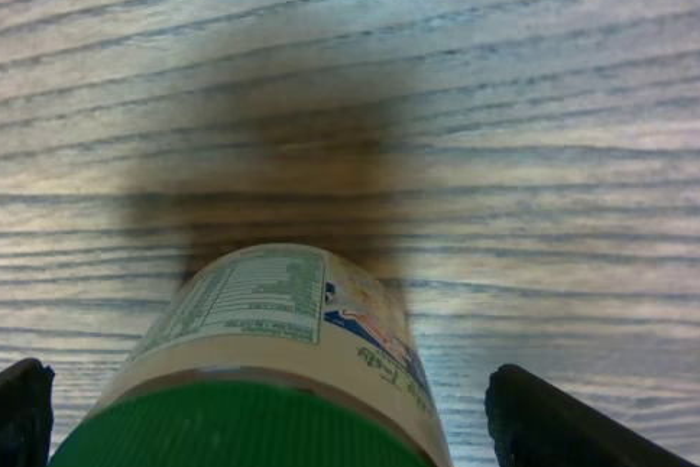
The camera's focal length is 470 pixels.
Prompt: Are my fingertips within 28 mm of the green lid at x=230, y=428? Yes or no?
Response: no

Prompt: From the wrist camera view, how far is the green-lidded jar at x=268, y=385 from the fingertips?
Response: 0.036 m

